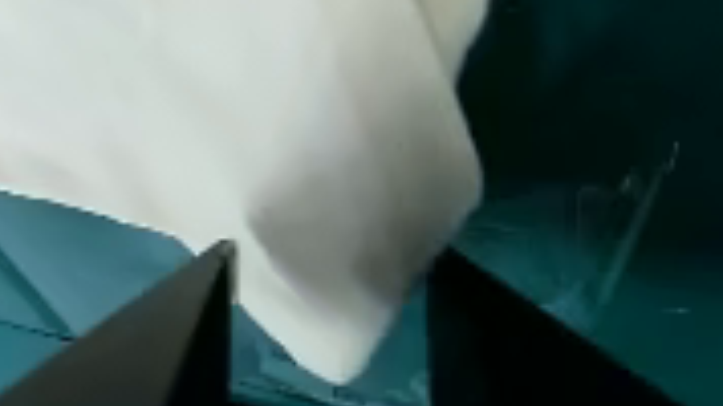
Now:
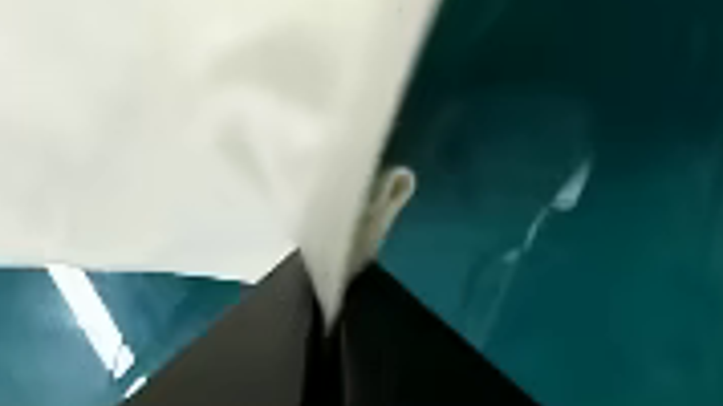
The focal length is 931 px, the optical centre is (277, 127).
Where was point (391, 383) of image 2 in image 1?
on the gripper
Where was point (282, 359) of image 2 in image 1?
on the gripper
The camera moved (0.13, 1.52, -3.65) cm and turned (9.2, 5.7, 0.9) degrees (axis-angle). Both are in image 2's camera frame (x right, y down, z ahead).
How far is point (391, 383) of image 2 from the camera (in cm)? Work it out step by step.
Same point in image 1: it moves with the camera, so can't triangulate
Depth by eye ≈ 11.5 cm
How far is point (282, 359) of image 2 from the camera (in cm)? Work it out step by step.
Same point in image 1: it moves with the camera, so can't triangulate
Depth by eye ≈ 11.7 cm
